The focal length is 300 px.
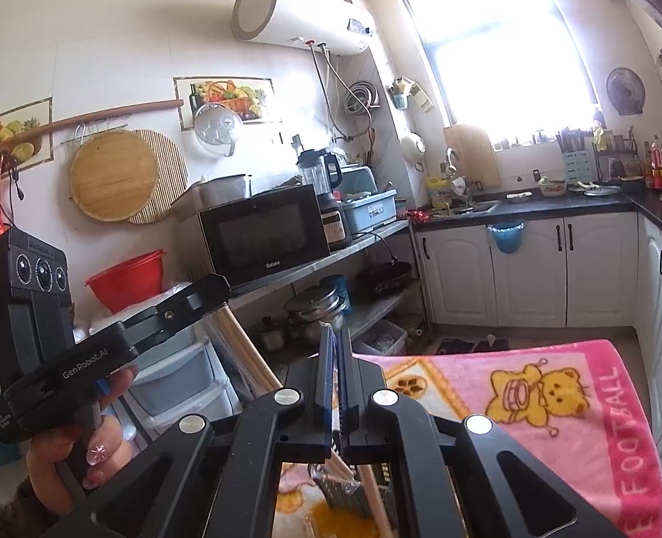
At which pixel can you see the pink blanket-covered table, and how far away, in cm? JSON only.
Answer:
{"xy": [558, 406], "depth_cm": 38.4}

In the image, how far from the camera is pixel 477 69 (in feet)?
5.208

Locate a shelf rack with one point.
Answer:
(317, 269)

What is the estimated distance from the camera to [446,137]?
1.825 m

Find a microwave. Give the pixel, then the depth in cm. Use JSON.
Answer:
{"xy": [263, 234], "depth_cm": 94.2}

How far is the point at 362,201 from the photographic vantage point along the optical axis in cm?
142.9

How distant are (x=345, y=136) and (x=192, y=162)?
105.7cm

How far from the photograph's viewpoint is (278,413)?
0.072 meters

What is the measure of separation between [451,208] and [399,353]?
0.911 meters

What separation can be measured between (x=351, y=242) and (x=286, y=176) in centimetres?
53.9

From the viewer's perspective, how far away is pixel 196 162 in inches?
46.26

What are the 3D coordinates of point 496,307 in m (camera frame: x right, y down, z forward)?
(0.910, 0.215, 1.474)

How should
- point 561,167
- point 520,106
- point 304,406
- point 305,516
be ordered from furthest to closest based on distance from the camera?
point 520,106
point 561,167
point 305,516
point 304,406

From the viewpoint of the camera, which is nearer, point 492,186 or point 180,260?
point 180,260

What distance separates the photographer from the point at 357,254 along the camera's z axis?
1.874m

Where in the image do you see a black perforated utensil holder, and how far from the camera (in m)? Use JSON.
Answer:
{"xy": [354, 498], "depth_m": 0.320}

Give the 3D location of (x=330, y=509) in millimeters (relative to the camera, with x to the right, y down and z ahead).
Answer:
(-3, 371, 356)

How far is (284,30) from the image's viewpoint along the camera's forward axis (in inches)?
46.85

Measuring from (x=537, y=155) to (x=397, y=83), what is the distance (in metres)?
1.047

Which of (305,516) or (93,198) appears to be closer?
(305,516)

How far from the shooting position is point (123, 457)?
0.133 m
